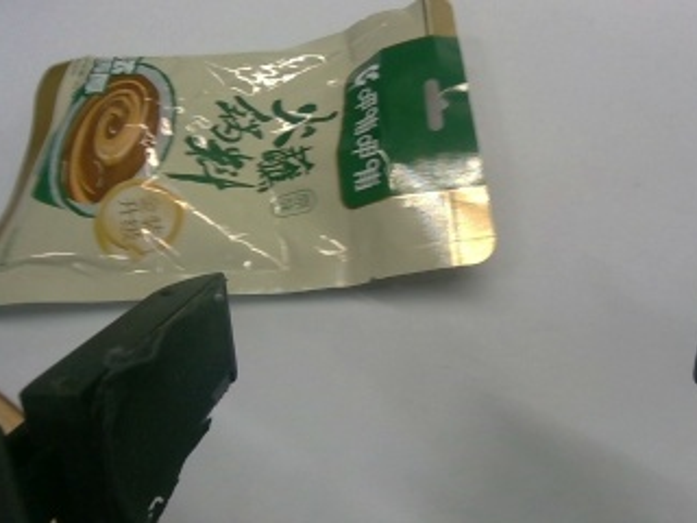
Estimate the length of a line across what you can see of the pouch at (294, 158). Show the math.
Actual size ≈ 17.2 cm
Edges: (6, 207), (474, 128)
Size in the image = √((474 - 6)² + (207 - 128)²) = 475 px
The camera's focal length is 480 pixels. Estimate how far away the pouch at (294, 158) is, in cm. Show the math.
Distance from the camera = focal length × actual size / size in the image = 480 × 17.2 / 475 = 17.4 cm
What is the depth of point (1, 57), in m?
0.230
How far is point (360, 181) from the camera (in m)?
0.165
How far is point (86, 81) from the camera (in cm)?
19.2
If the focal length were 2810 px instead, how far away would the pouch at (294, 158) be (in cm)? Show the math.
Distance from the camera = focal length × actual size / size in the image = 2810 × 17.2 / 475 = 101.8 cm
